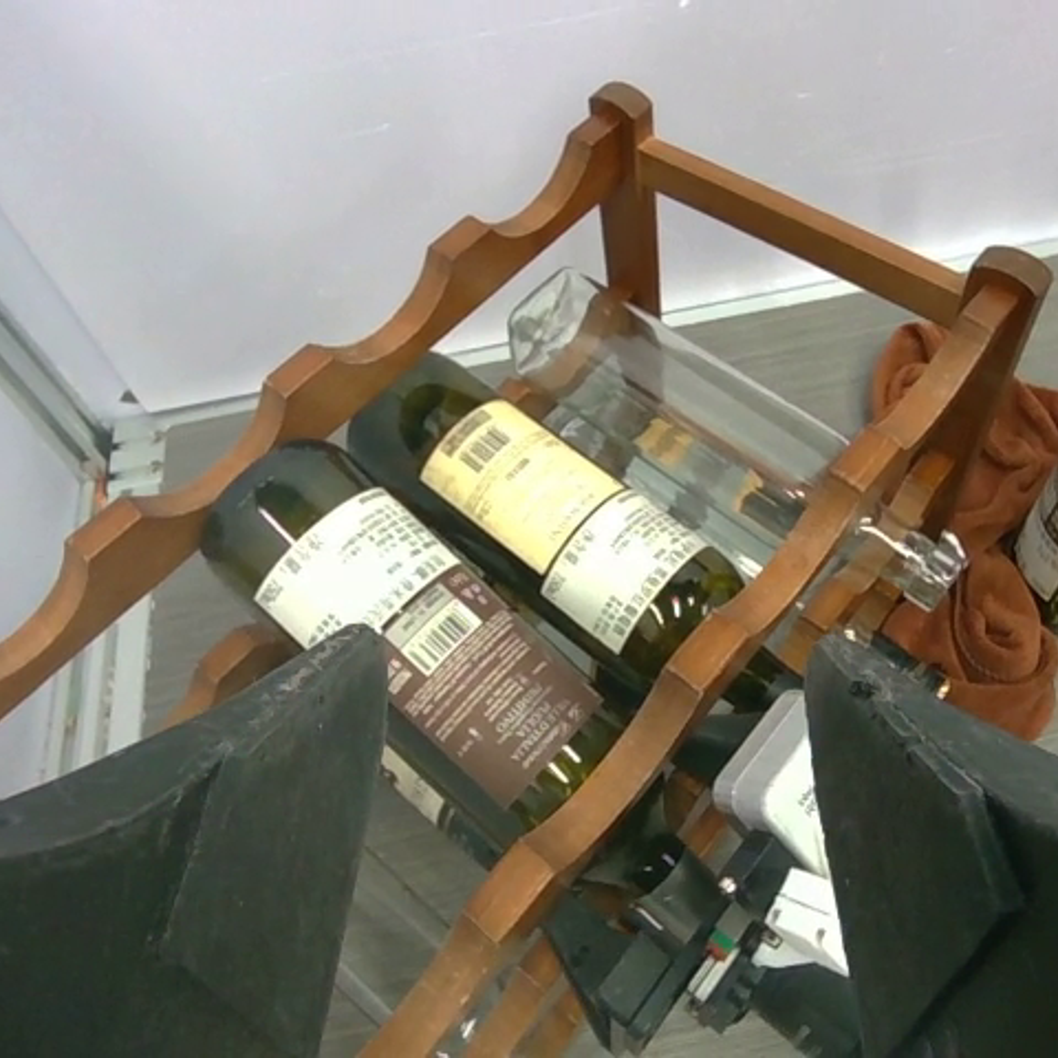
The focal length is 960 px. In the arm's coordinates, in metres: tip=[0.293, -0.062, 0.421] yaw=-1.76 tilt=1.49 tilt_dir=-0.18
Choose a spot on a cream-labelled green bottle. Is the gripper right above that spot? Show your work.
Cream-labelled green bottle: at (556, 508)
Where the gripper would land: (661, 1031)
Offset right in the picture ~ -0.035 m
Offset up in the picture ~ 0.182 m
Picture right, in the arm's axes = (cos(yaw), sin(yaw)) = (cos(-1.76), sin(-1.76)) = (-0.188, -0.982)
Picture up, in the arm's axes = (-sin(yaw), cos(yaw)) = (0.982, -0.188)
Move = offset right * picture right + offset up * picture up = -0.035 * (-0.188, -0.982) + 0.182 * (0.982, -0.188) = (0.185, 0.000) m
New position = tip + move = (0.293, -0.062) + (0.185, 0.000) = (0.478, -0.062) m
Distance to move = sqrt(0.185**2 + 0.000**2) = 0.185 m
Lined up (within 0.02 m)? 0.185 >= 0.02, so no
